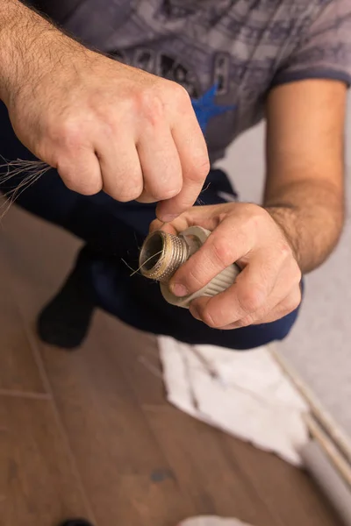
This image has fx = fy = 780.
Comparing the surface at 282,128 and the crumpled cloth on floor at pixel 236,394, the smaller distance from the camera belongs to the surface at 282,128.
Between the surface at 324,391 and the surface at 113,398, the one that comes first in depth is the surface at 113,398.
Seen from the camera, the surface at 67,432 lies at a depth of 1.17 metres.
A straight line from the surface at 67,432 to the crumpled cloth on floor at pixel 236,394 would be 0.44 metres long.
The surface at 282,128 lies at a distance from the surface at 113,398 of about 0.52 metres.
